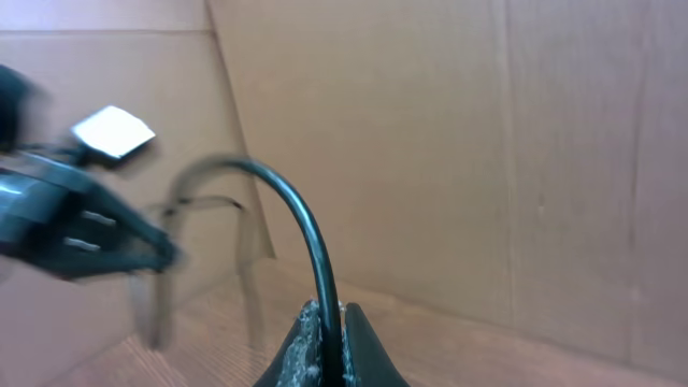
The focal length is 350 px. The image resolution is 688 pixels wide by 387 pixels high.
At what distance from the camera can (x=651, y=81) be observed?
13.97 inches

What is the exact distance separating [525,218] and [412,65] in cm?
27.8

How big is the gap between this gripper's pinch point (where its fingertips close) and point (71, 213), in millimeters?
233

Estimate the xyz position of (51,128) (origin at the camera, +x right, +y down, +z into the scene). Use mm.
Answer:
(-589, -128, 701)

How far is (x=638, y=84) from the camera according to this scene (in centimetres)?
36.3

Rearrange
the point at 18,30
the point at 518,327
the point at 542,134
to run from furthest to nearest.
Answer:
the point at 18,30, the point at 518,327, the point at 542,134

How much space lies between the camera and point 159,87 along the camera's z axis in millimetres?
836

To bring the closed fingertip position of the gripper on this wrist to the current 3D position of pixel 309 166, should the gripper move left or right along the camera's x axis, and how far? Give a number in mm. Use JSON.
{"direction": "left", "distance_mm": 70}

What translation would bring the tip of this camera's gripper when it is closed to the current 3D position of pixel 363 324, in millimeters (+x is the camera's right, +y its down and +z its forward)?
(5, -5, -17)

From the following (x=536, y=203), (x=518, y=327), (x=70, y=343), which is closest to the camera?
(x=536, y=203)

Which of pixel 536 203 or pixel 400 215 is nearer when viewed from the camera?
pixel 536 203

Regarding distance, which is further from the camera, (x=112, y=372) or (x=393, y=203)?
(x=112, y=372)

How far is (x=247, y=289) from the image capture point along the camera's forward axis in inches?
35.72

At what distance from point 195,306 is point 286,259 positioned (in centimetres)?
26.2

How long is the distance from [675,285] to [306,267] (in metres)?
0.72

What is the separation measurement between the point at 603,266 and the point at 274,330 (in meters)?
0.58

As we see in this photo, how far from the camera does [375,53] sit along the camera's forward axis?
559mm

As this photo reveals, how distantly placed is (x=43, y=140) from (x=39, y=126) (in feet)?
0.09

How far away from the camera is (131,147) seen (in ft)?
0.98

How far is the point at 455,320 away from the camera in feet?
2.02

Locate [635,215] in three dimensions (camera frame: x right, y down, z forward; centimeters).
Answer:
(34.6, 2.8, 40.4)

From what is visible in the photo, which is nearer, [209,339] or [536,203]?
[536,203]

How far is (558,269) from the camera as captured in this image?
0.49 meters

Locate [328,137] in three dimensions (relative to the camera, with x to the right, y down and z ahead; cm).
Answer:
(-2.5, -10.9, 70.1)

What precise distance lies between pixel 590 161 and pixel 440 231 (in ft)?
0.82

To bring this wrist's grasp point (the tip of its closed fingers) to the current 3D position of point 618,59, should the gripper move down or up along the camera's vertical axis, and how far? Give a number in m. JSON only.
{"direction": "up", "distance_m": 0.175}

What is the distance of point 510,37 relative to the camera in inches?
16.73
